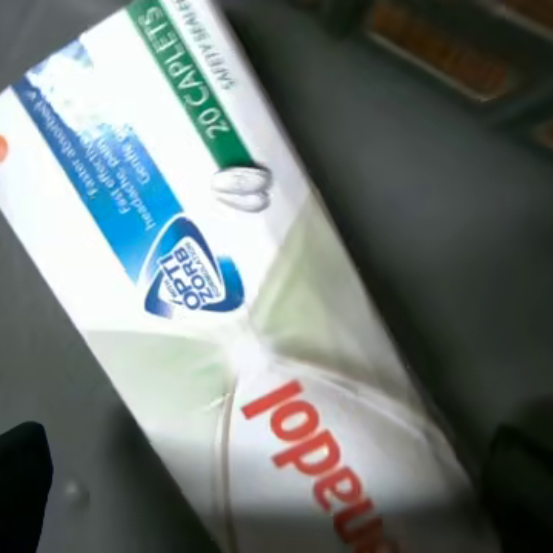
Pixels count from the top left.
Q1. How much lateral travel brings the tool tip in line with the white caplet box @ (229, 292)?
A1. Left: 0.4 centimetres

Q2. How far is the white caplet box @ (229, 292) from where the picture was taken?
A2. 8.2 centimetres

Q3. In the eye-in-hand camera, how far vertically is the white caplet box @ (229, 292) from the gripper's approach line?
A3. Up: 3.4 centimetres

